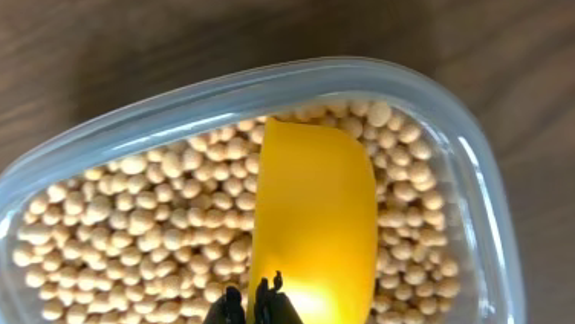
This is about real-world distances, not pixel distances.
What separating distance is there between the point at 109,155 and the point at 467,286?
116 mm

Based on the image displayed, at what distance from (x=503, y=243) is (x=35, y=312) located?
0.488 ft

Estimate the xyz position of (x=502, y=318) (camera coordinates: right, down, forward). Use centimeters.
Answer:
(6.1, 4.5, 15.0)

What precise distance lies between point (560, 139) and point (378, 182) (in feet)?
0.323

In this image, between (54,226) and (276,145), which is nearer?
(276,145)

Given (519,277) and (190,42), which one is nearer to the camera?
(519,277)

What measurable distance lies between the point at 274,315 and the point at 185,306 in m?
0.089

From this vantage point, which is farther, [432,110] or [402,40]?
[402,40]

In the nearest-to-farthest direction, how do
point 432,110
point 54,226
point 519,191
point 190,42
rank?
point 432,110 → point 54,226 → point 190,42 → point 519,191

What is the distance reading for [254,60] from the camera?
0.644 ft

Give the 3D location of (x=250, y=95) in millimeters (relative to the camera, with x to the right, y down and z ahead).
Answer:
(-10, -18, 132)

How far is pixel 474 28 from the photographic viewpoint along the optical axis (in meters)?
0.195

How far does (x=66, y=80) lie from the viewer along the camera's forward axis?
19.7cm

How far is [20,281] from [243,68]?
0.370 feet

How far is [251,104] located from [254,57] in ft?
0.225

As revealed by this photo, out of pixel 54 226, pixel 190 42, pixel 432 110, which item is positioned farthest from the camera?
pixel 190 42

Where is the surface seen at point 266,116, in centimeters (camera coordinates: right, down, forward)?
(-0.6, -1.3, 13.8)

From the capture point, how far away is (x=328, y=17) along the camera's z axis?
192 mm

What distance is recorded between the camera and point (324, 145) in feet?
0.454

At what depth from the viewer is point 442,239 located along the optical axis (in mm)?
160

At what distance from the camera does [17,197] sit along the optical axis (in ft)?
0.459

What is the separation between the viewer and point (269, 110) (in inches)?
5.27

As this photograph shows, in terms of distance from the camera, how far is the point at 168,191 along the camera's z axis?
0.497 ft
